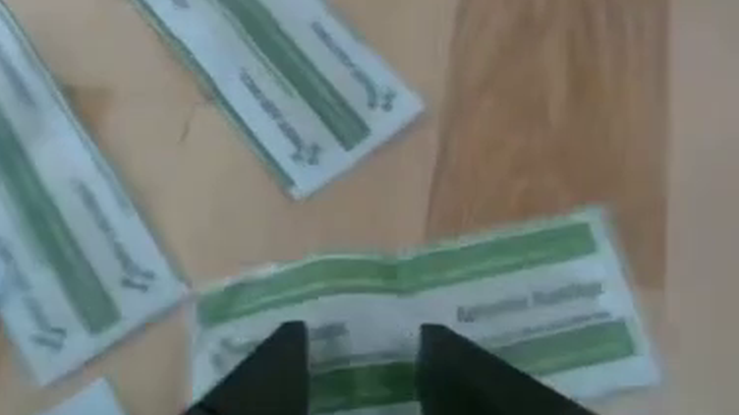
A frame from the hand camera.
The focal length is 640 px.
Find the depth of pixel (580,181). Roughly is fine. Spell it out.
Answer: Thirteen centimetres
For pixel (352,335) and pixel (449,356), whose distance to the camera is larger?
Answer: Pixel (352,335)
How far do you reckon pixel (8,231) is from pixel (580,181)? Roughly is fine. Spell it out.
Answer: Twelve centimetres
